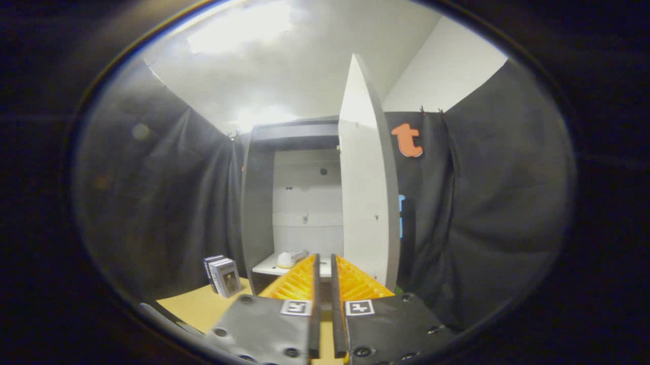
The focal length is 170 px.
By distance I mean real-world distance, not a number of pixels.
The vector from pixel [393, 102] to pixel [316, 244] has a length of 1922 mm.
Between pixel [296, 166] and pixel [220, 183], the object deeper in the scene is pixel [220, 183].
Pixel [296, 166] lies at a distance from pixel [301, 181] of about 92 mm.
